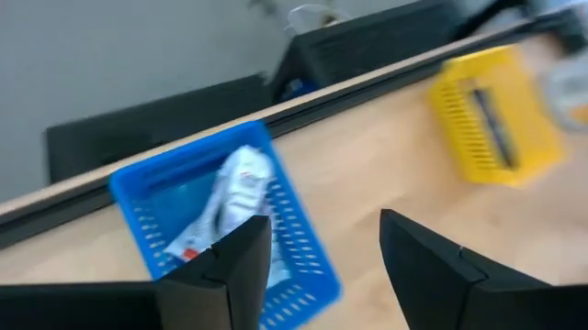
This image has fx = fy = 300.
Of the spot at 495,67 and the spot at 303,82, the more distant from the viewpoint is the spot at 303,82.
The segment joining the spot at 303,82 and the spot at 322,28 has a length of 5.1 in.
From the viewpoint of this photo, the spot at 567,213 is 16.0 in away.
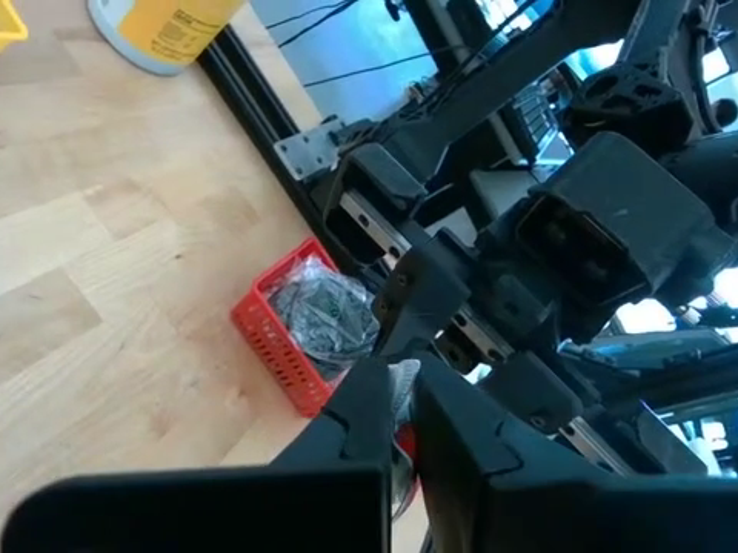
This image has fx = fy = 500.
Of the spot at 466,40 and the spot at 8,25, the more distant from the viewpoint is the spot at 466,40.
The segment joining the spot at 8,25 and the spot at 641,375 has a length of 25.2 in.
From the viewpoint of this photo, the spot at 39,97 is 15.2 in away.
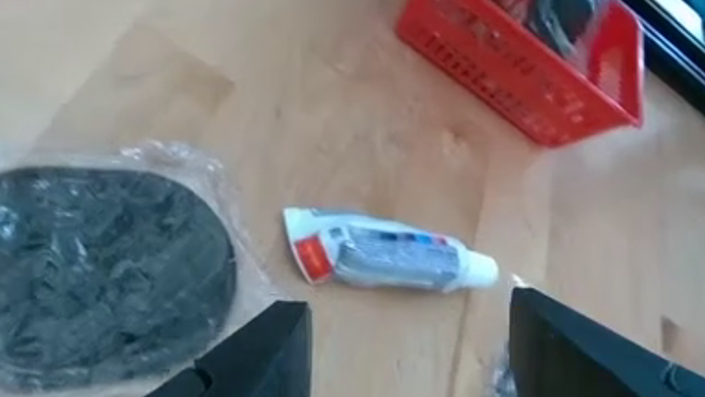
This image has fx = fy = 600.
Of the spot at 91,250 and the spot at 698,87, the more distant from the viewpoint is the spot at 698,87.
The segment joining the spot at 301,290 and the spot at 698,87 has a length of 17.6 in.
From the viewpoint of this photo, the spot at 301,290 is 9.3 in away.
